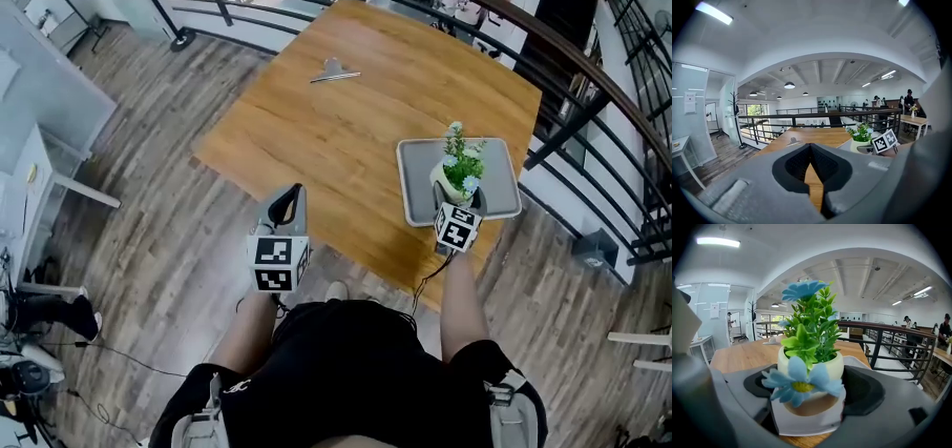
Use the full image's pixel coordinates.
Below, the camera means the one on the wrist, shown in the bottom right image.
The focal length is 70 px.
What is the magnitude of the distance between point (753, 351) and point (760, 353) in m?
0.079

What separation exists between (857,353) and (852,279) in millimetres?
4932

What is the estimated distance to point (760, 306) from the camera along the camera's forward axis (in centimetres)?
441.0

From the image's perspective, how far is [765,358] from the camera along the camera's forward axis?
335 millimetres

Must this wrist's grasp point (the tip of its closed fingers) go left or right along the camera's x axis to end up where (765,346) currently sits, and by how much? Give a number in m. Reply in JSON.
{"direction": "left", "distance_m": 0.410}

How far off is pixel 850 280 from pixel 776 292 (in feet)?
17.170

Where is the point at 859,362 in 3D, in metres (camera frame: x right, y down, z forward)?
(0.237, 0.140, 0.270)

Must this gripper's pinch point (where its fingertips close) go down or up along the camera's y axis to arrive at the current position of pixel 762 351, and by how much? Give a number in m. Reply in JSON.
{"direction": "down", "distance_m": 0.075}

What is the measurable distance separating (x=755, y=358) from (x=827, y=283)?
525.9 cm

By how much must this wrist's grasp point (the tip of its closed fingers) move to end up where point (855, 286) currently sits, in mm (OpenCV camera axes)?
(3235, -3542, 3575)

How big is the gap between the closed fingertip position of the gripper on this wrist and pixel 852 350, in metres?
0.493

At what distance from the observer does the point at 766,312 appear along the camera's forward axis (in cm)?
506.1

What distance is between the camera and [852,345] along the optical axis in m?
0.588

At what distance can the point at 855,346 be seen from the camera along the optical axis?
557mm

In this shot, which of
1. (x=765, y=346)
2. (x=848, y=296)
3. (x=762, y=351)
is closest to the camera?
(x=762, y=351)

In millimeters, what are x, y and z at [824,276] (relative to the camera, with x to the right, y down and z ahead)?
(744, -3433, 3092)

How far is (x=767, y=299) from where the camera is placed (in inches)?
186.20

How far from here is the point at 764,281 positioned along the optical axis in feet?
5.554

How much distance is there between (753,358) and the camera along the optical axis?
32.2 cm

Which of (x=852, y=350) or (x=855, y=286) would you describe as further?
(x=855, y=286)

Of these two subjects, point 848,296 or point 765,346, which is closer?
point 765,346

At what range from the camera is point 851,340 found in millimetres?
815

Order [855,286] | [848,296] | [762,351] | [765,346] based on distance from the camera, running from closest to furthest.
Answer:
1. [762,351]
2. [765,346]
3. [855,286]
4. [848,296]

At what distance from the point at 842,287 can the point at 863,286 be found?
5.022 feet

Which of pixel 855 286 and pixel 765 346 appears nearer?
pixel 765 346

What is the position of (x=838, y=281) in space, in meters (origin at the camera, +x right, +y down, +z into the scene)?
(1.755, -3.484, 3.497)

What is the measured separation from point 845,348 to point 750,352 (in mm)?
747
